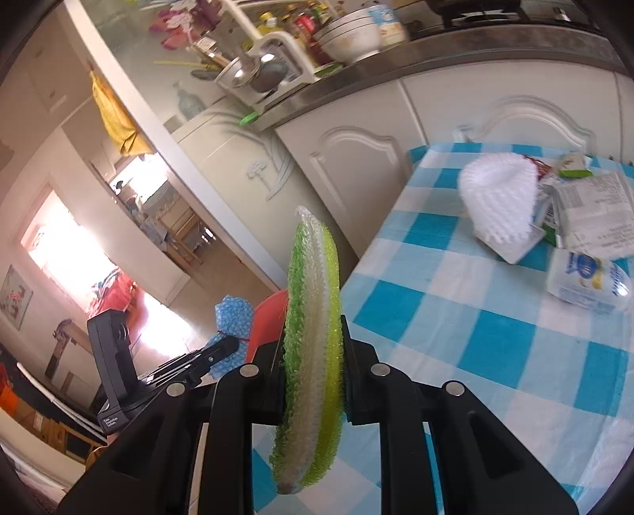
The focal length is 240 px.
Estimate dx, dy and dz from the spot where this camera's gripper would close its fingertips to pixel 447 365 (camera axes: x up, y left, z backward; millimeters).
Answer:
(-45, -101, -33)

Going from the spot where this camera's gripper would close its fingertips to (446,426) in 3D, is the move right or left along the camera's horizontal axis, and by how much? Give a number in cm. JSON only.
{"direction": "right", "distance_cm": 3.9}

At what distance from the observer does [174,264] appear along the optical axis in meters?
2.276

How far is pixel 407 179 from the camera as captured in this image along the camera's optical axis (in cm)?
50.8

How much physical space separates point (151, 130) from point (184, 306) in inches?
75.72

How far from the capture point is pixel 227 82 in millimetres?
433

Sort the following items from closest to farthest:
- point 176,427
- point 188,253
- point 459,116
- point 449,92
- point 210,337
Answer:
point 176,427
point 449,92
point 459,116
point 210,337
point 188,253

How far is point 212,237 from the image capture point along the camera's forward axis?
2.736 m

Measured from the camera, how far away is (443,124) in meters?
0.347

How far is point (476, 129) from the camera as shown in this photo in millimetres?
312

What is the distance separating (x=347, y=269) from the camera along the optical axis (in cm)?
104.4

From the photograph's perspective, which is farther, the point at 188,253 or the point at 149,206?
the point at 188,253

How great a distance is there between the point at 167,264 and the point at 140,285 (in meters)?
0.391

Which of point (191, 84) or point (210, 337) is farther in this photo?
point (210, 337)

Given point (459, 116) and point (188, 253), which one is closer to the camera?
point (459, 116)

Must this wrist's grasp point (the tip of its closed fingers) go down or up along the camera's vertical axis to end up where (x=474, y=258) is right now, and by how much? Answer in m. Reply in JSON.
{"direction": "up", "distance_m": 0.040}

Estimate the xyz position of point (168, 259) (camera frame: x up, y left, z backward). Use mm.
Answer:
(36, 1569, -2208)

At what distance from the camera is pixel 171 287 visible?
7.458 ft

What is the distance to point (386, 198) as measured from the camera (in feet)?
1.960

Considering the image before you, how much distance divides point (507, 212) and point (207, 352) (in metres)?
0.309

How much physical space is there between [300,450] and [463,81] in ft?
1.527

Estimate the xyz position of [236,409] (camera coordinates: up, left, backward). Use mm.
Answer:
(-44, 25, -61)

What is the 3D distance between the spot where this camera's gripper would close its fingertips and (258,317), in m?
0.369

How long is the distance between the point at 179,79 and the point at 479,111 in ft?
2.496

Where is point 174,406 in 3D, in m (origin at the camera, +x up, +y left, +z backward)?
(-0.047, 0.047, -0.059)

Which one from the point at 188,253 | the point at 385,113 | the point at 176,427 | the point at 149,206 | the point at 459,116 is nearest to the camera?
the point at 176,427

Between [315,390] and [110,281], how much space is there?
446.0 centimetres
